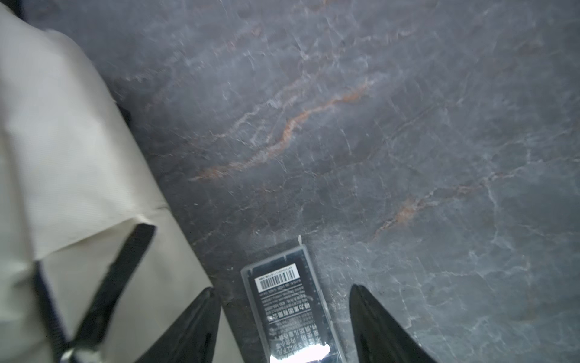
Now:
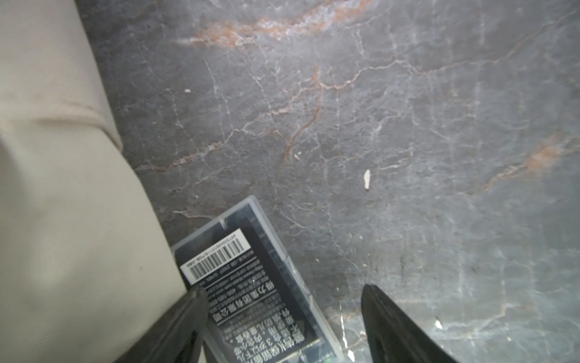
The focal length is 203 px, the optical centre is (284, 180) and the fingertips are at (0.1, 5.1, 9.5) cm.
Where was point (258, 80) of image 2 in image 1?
[232, 193]
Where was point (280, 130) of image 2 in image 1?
[246, 219]
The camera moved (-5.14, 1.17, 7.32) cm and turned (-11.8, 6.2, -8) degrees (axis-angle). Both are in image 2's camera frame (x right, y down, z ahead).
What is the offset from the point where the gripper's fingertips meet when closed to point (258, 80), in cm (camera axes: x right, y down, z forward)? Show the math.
Same point in image 1: (232, 193)
Lens distortion: small, but non-square pixels can throw off triangulation
Depth by eye ≈ 9.9 cm
Right of the camera ≈ -1.3 cm
Down from the camera ≈ -4.6 cm
Offset = (right, down, depth) − fingertips = (-1.3, -4.6, 9.9) − (0.1, 5.1, 9.5) = (-1.4, -9.7, 0.4) cm
Would the fingertips close on that exact spot? no
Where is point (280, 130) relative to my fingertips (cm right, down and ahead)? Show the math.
Same point in image 1: (246, 219)
Lens distortion: small
Corrected for the turn = (246, 219) rotated by (11.8, -6.2, 8) degrees = (221, 170)
Disparity in x = 221 − 280 = -59 px
Pixels from centre = 221 − 284 = -63 px
Depth = (focal length × move right − pixels from centre × move ahead) ÷ disparity = (203 × (-5.14) − (-63) × 7.32) ÷ (-59) = (-1043.42 − (-461.16)) ÷ (-59) = -582.26 ÷ (-59) = 9.9 cm
Right of the camera = (x − centre x) × depth ÷ focal length = (280 − 284) × 9.9 ÷ 203 = -0.2 cm
Down from the camera = (y − centre y) × depth ÷ focal length = (130 − 180) × 9.9 ÷ 203 = -2.4 cm
Offset = (right, down, depth) − fingertips = (-0.2, -2.4, 9.9) − (0.1, 5.1, 9.5) = (-0.3, -7.5, 0.4) cm
Would the fingertips close on that exact spot? no
